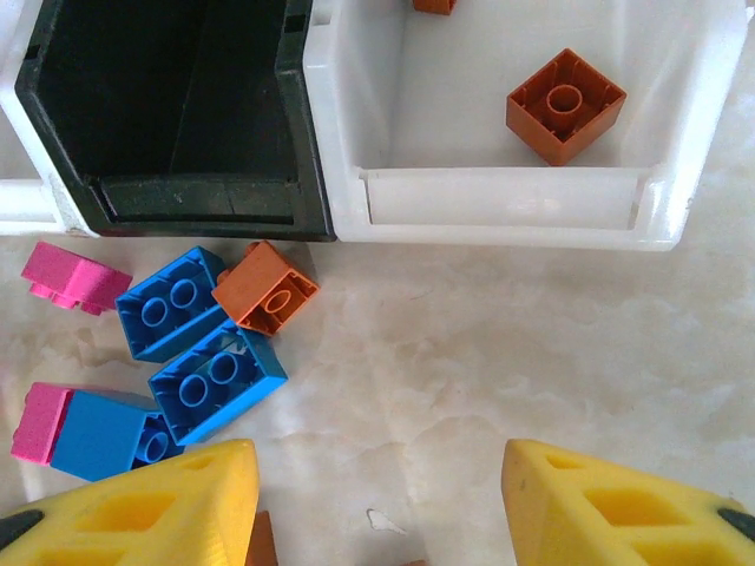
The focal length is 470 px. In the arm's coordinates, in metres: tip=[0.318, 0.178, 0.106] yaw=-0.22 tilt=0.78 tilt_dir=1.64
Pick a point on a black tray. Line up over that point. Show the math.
Black tray: pixel (177, 106)
Going straight down, the gripper lands at: (445, 444)
Gap right in the image ≈ -0.134 m
Gap up in the image ≈ 0.173 m
Image right, in the arm's axes = (cos(yaw), sin(yaw)) = (cos(-0.22), sin(-0.22)) = (0.976, -0.218)
Image up, in the arm's axes = (-sin(yaw), cos(yaw)) = (0.218, 0.976)
Move = gap right * image right + gap up * image up = -0.134 * (0.976, -0.218) + 0.173 * (0.218, 0.976) = (-0.093, 0.198) m
Goal = tip + move = (0.318, 0.178) + (-0.093, 0.198) = (0.225, 0.376) m
Length of the move = sqrt((-0.093)^2 + 0.198^2) = 0.219 m
Already lined up (within 0.02 m)? 0.219 >= 0.02, so no
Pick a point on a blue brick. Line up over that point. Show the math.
Blue brick: pixel (218, 380)
Going straight down, the gripper lands at: (445, 444)
Gap right in the image ≈ -0.088 m
Gap up in the image ≈ 0.025 m
Image right, in the arm's axes = (cos(yaw), sin(yaw)) = (cos(-0.22), sin(-0.22)) = (0.976, -0.218)
Image up, in the arm's axes = (-sin(yaw), cos(yaw)) = (0.218, 0.976)
Move = gap right * image right + gap up * image up = -0.088 * (0.976, -0.218) + 0.025 * (0.218, 0.976) = (-0.080, 0.044) m
Goal = tip + move = (0.318, 0.178) + (-0.080, 0.044) = (0.238, 0.222) m
Length of the move = sqrt((-0.080)^2 + 0.044^2) = 0.091 m
Already lined up (within 0.02 m)? 0.091 >= 0.02, so no
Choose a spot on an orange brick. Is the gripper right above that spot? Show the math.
Orange brick: pixel (565, 106)
Going straight down, the gripper lands at: (445, 444)
Gap right in the image ≈ 0.057 m
Gap up in the image ≈ 0.130 m
Image right, in the arm's axes = (cos(yaw), sin(yaw)) = (cos(-0.22), sin(-0.22)) = (0.976, -0.218)
Image up, in the arm's axes = (-sin(yaw), cos(yaw)) = (0.218, 0.976)
Move = gap right * image right + gap up * image up = 0.057 * (0.976, -0.218) + 0.130 * (0.218, 0.976) = (0.084, 0.114) m
Goal = tip + move = (0.318, 0.178) + (0.084, 0.114) = (0.402, 0.292) m
Length of the move = sqrt(0.084^2 + 0.114^2) = 0.142 m
Lined up (within 0.02 m)? 0.142 >= 0.02, so no
